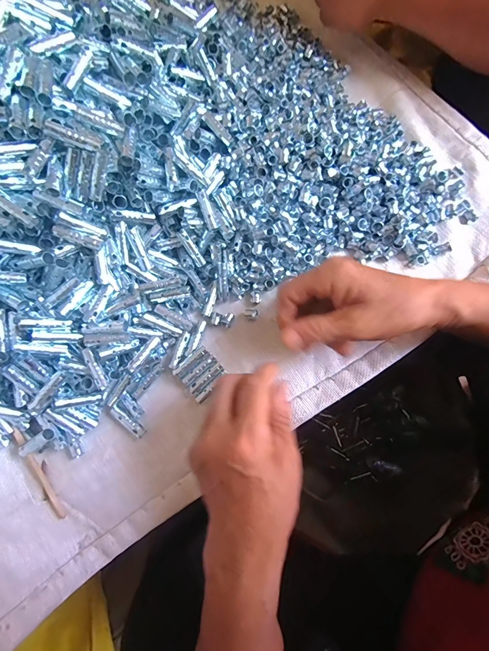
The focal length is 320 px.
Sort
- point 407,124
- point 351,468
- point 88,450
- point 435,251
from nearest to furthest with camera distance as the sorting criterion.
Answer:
point 88,450, point 435,251, point 407,124, point 351,468

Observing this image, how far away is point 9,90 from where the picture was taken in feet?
0.805

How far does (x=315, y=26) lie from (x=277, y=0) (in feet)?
0.233

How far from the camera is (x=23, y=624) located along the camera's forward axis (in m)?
0.231

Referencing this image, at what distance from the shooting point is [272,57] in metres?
0.392

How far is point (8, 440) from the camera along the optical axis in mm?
295

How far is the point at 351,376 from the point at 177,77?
34.1 cm

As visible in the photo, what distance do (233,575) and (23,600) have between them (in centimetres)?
17.2

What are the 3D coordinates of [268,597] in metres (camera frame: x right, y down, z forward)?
(0.015, 0.174, 0.205)

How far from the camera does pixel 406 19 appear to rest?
346mm

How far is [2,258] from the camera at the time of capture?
0.263 metres

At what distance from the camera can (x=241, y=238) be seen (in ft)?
1.045

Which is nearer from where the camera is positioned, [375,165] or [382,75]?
[375,165]

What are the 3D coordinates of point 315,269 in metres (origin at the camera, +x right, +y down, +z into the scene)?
(0.054, -0.043, 0.243)

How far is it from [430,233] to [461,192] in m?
0.068

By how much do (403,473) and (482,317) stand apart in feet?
1.596

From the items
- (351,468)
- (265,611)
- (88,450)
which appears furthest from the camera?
(351,468)

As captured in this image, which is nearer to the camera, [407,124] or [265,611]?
[265,611]

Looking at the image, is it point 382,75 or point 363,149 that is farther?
point 382,75

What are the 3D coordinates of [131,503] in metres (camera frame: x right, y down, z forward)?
(-0.103, 0.163, 0.291)

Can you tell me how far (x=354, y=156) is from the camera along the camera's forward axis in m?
0.315

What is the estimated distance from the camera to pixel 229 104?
0.327 metres

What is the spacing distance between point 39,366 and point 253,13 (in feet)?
1.668
